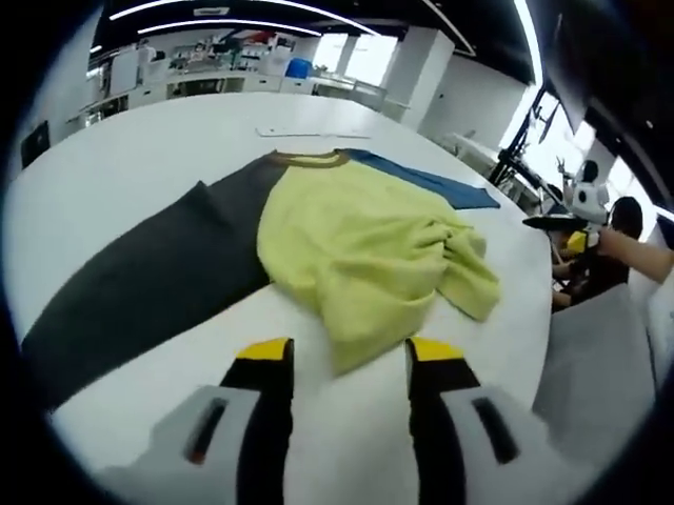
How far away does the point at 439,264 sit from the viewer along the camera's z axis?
0.190 m

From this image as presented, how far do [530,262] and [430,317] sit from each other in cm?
34.9

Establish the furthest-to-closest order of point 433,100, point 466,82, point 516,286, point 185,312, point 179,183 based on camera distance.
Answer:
point 433,100, point 466,82, point 516,286, point 179,183, point 185,312

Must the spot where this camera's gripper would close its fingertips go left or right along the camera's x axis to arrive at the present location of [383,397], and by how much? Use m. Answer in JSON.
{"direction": "right", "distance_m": 0.028}

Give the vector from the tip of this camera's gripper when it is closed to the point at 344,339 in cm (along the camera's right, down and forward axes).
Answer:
(0.1, 0.8, 0.7)

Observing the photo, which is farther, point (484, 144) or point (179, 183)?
point (484, 144)

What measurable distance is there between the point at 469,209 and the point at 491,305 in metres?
0.274

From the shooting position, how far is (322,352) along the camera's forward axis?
0.139 metres

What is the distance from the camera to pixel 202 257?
15.6cm

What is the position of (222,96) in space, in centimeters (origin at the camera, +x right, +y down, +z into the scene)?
(-47.5, -57.5, 60.5)

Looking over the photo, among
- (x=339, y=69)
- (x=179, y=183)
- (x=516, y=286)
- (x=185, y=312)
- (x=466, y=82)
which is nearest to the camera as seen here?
(x=185, y=312)

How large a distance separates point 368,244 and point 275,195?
0.117m

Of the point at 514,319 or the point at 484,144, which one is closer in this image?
the point at 514,319

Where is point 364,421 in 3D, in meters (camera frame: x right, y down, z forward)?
(0.012, 0.113, 0.110)

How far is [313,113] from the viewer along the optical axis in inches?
23.61

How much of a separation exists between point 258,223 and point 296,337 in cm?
11.4

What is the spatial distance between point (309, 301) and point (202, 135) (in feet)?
1.284

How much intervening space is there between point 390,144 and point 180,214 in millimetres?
530

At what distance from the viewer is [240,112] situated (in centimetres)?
46.6

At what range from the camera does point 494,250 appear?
0.319 meters

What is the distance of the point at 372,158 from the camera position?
0.394 m

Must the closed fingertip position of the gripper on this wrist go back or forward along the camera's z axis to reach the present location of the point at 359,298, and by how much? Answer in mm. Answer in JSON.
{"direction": "forward", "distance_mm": 33}

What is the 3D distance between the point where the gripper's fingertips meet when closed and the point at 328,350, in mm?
29

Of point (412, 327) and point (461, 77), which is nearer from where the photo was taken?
point (412, 327)

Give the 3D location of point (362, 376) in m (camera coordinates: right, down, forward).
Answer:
(0.011, 0.089, 0.134)

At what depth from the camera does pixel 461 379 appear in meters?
0.065

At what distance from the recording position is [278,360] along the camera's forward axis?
0.085 meters
